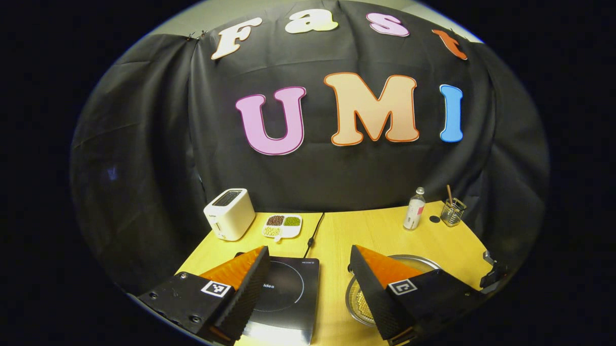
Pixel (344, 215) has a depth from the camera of 70.1cm.
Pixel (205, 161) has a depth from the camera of 74.2cm.
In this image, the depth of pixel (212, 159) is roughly 74.0cm.
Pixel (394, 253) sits 42.3cm from the camera.
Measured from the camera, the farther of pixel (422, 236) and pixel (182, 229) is pixel (182, 229).
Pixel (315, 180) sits 69.7cm from the camera.
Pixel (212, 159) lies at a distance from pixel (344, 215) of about 72.9cm.
